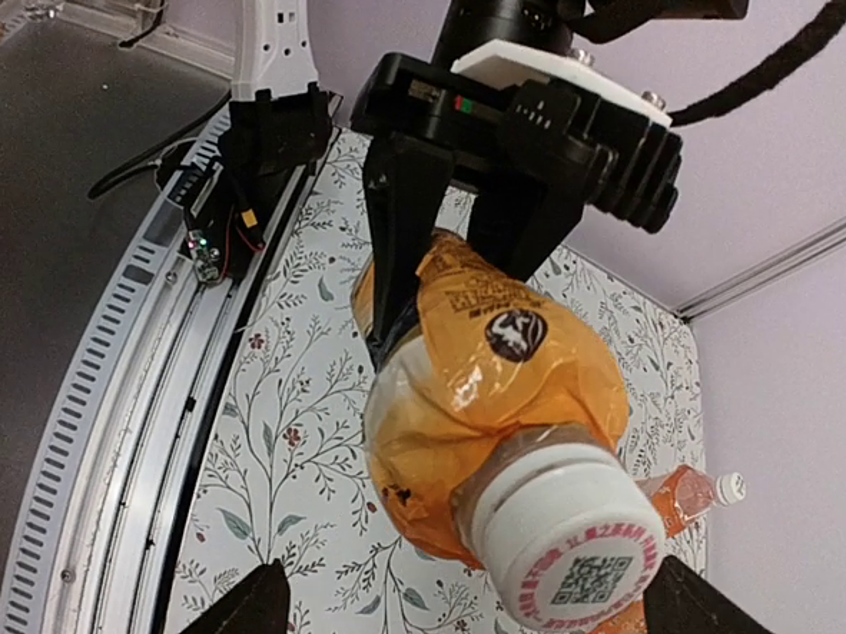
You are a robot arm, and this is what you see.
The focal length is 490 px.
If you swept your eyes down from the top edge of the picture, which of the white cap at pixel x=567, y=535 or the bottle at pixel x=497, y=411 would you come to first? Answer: The bottle.
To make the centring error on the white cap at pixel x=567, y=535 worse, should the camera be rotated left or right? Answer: Left.
